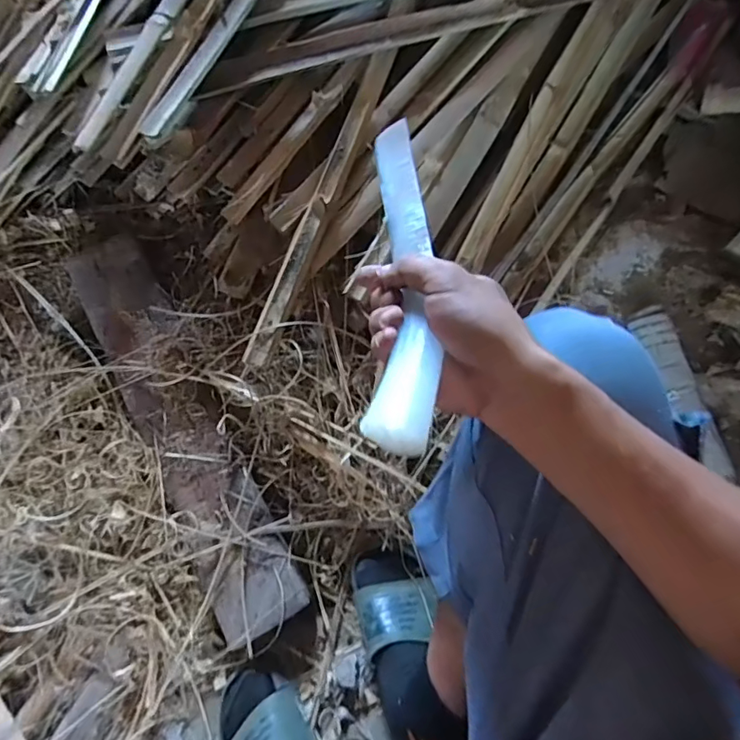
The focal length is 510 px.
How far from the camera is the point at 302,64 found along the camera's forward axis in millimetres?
769

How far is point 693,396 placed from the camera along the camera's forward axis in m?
0.721

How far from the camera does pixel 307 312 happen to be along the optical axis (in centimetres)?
78.7

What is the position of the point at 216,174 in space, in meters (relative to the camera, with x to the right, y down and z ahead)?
(-0.239, -0.304, 0.798)

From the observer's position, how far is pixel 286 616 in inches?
26.19

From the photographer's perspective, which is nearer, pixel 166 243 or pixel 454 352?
pixel 454 352

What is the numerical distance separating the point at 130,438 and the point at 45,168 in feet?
1.822

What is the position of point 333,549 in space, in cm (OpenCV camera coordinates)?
(-5.1, 25.3, 72.4)

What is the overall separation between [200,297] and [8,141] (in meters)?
0.485

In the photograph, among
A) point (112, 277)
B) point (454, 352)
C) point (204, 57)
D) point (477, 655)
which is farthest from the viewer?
point (112, 277)

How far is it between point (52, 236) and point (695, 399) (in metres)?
1.081

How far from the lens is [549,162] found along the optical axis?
810 mm

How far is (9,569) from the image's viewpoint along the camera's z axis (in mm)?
728

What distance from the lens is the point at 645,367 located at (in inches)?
14.87

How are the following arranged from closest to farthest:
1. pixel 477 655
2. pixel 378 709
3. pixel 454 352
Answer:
pixel 454 352
pixel 477 655
pixel 378 709

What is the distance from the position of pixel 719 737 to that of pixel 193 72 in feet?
2.990

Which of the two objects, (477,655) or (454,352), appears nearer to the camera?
(454,352)

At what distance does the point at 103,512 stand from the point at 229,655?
0.887ft

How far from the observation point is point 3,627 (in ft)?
2.320

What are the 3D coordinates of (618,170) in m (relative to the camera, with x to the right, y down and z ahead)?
(0.420, -0.337, 0.867)

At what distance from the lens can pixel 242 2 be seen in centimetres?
76.3

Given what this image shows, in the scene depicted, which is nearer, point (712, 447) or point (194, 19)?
point (712, 447)

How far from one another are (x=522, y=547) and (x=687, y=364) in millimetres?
508
